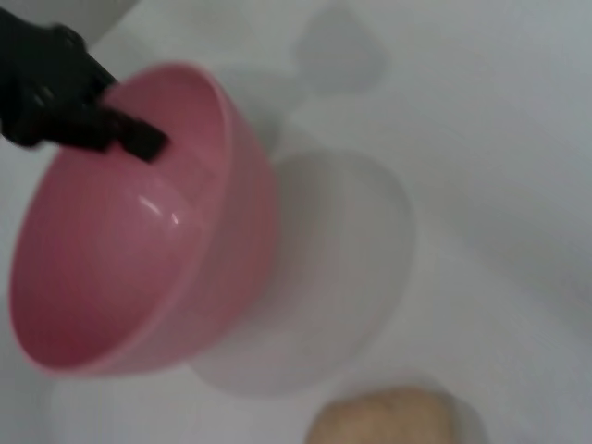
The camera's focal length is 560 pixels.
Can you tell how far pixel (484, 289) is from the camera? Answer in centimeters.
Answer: 25.4cm, roughly.
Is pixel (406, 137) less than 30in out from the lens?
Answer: Yes.
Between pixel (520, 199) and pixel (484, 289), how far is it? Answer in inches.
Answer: That's roughly 1.8in.
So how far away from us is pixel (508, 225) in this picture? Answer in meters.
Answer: About 0.262m.
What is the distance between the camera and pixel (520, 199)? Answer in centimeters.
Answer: Roughly 26.5cm from the viewpoint.
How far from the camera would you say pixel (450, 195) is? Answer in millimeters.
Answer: Approximately 279mm.
